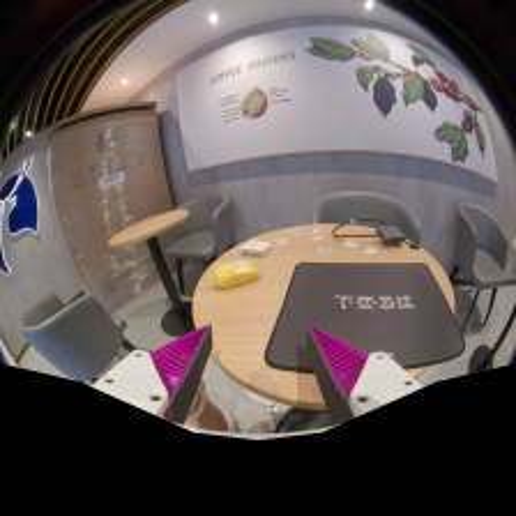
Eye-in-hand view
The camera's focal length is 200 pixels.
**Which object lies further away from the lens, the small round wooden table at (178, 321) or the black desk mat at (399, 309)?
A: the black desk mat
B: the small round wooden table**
B

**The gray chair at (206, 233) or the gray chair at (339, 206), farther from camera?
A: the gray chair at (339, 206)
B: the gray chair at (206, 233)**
B

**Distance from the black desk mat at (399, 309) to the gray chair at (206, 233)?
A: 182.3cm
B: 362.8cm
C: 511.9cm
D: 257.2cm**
A

